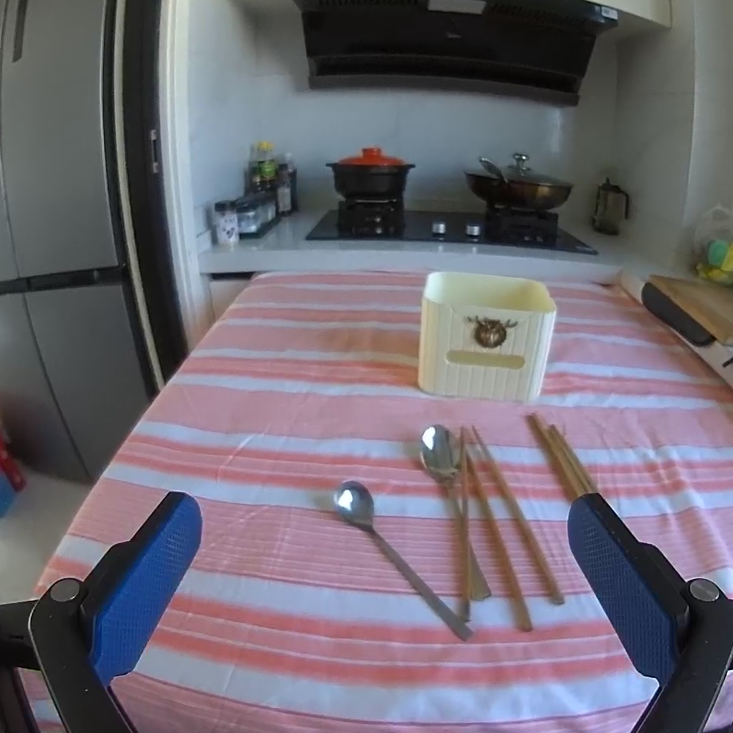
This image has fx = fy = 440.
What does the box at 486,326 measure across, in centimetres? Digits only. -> 15.6
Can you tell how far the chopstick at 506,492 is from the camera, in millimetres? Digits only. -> 397
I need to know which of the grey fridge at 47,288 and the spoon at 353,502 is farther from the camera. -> grey fridge
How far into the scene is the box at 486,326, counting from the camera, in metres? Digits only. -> 0.490
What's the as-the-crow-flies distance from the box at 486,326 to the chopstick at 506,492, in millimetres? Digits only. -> 191
